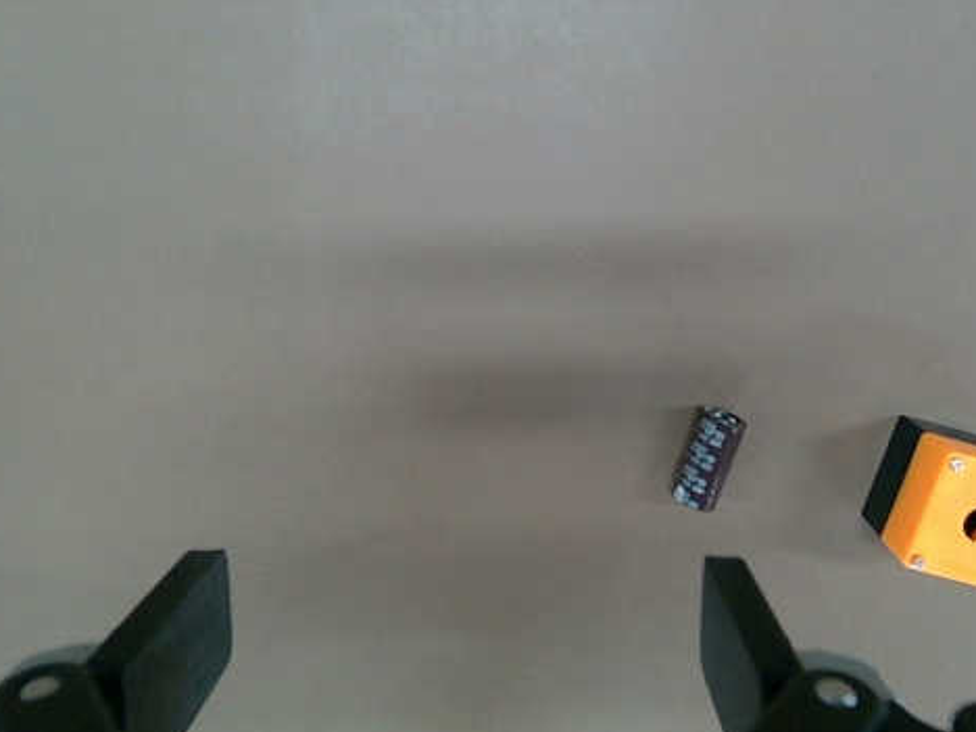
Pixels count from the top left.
Placing cropped thumbnails of the orange cube at pixel (968, 501) and the dark little cylinder at pixel (703, 457) side by side in their original left-to-right order, which would be at the left end, the orange cube at pixel (968, 501) or the dark little cylinder at pixel (703, 457)? Answer: the dark little cylinder
If you traced a finger across the picture starting from its left side, would it hit the dark little cylinder at pixel (703, 457) after the orange cube at pixel (968, 501)? Answer: no
